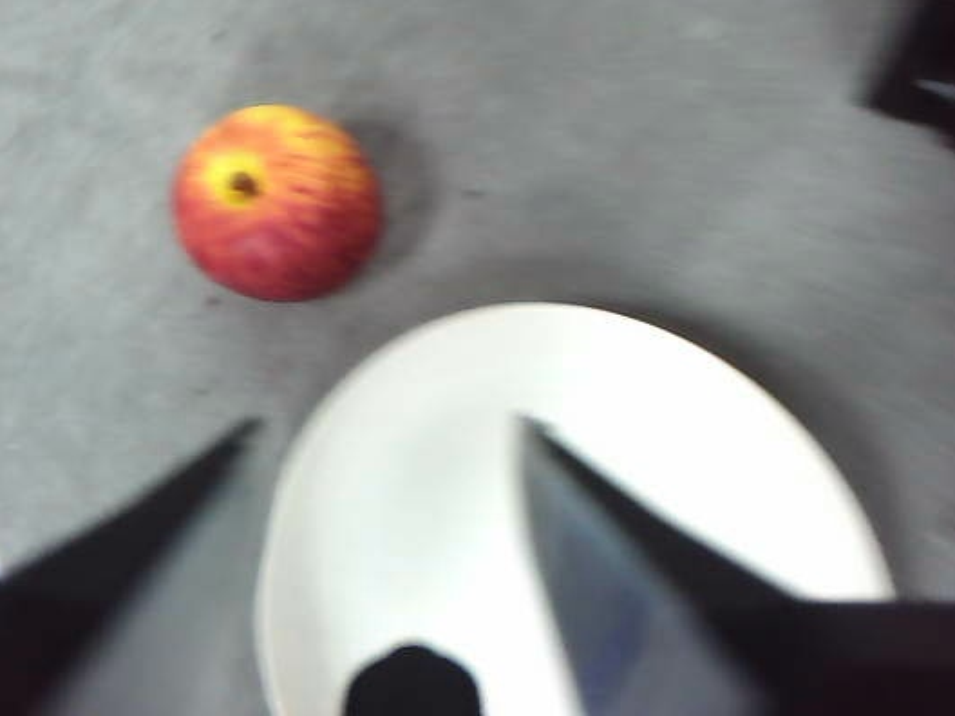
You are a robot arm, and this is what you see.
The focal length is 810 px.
Q: For a two-finger grasp, how wide is the apple at (274, 190) in centimetres?
A: 7.4 centimetres.
